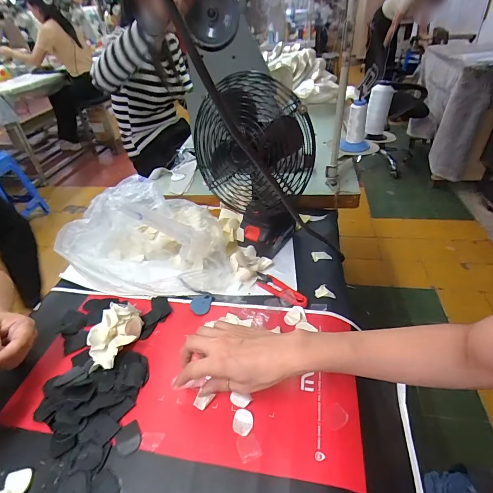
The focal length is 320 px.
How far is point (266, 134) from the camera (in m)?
0.487
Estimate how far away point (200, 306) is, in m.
0.535
